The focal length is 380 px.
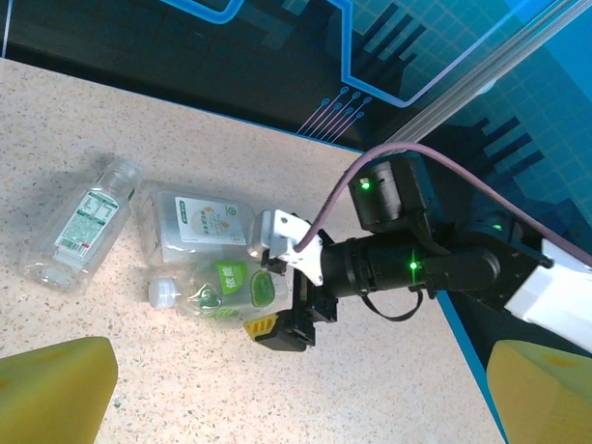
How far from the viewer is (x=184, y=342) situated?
1.353 ft

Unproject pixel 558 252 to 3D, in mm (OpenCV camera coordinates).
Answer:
(210, 24, 297)

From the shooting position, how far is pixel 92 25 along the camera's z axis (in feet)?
1.539

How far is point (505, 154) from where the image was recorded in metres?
0.768

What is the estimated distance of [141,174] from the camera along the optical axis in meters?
0.444

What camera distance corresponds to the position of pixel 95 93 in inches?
20.08

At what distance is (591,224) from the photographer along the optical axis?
65.8 cm

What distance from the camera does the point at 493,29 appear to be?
70.6 cm

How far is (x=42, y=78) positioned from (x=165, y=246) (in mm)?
283

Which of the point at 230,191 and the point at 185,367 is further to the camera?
the point at 230,191

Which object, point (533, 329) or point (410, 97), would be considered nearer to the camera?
point (533, 329)

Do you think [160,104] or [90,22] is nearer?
[90,22]

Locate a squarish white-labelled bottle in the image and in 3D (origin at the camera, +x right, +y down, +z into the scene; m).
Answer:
(200,221), at (-0.113, -0.001, 0.444)

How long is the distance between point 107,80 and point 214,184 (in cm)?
21.7

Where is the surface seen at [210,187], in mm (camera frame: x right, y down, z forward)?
(-127, -51, 554)

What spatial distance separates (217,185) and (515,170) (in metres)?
0.593

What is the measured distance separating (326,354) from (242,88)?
452 mm

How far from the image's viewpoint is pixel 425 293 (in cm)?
76.4
